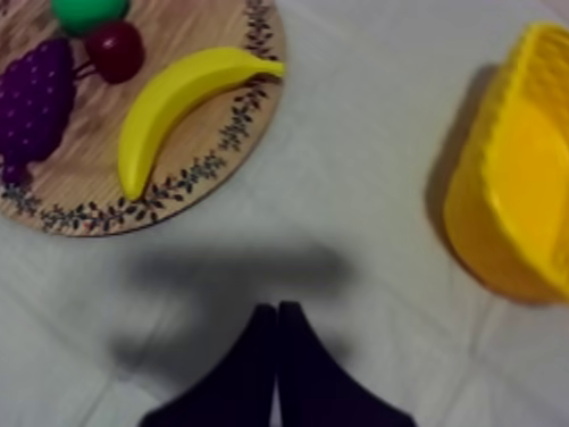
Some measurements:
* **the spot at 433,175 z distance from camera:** 14.2 inches
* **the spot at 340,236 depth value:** 13.2 inches
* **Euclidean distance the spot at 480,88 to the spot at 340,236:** 8.4 inches
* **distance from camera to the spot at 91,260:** 11.8 inches
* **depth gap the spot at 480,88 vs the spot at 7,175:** 4.0 inches
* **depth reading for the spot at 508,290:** 12.5 inches
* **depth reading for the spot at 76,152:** 12.3 inches
